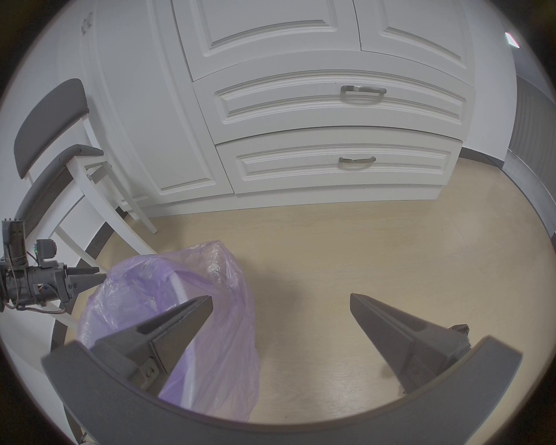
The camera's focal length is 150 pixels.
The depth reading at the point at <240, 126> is 13 in.
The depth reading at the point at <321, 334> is 10 in.
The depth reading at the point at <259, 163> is 17 in.
